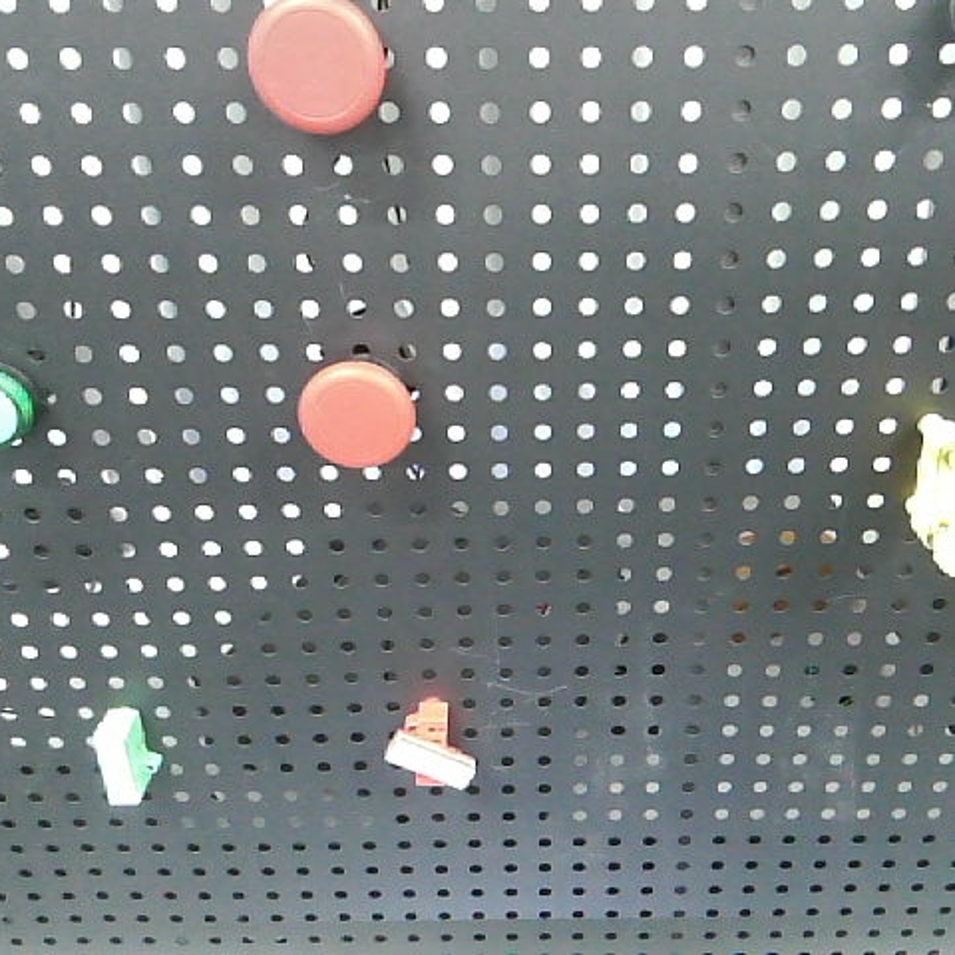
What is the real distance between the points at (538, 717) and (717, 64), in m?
0.263
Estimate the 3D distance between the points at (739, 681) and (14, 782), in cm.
31.9
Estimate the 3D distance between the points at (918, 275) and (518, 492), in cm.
16.1
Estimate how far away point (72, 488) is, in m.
0.365
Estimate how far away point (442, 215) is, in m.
0.322
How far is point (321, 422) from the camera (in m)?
0.326
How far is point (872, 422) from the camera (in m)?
0.359
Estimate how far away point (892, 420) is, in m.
0.360
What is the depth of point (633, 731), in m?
0.420
